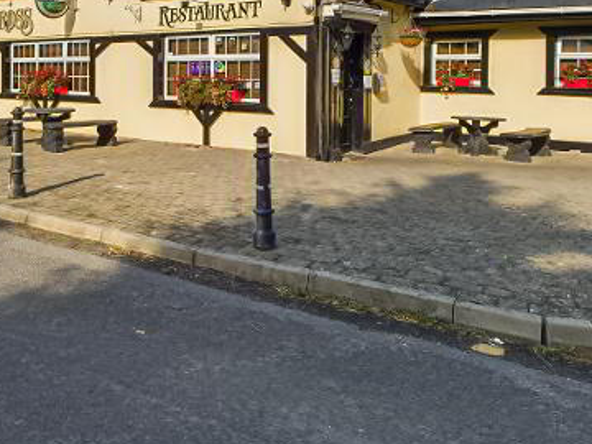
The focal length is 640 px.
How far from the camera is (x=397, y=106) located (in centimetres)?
1462

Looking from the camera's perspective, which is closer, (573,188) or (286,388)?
(286,388)

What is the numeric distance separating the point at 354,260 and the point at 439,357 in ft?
5.26

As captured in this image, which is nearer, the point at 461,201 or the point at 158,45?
the point at 461,201

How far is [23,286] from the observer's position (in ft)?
16.6

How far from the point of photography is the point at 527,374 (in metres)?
4.20

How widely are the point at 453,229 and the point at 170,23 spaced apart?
9149 millimetres

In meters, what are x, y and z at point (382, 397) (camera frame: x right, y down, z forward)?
(0.43, 0.89, 3.74)

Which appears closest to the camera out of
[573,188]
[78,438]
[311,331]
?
[78,438]

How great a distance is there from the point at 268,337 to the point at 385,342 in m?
0.76

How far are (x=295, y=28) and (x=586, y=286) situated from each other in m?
8.25

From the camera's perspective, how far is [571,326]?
4.62m

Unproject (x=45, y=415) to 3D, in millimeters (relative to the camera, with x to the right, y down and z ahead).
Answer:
(-1243, 925, 3232)

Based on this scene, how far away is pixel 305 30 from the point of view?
39.5 feet

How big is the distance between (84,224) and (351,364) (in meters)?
3.73

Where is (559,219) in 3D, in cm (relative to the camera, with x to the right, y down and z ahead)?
(289, -11, 771)

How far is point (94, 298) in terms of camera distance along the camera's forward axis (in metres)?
4.91

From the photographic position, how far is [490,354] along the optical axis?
4.44 m

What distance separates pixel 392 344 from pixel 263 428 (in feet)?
4.56

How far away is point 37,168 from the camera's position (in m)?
10.3

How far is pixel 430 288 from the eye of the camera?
17.0 ft

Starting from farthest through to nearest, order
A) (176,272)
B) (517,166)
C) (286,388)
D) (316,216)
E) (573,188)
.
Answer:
(517,166), (573,188), (316,216), (176,272), (286,388)
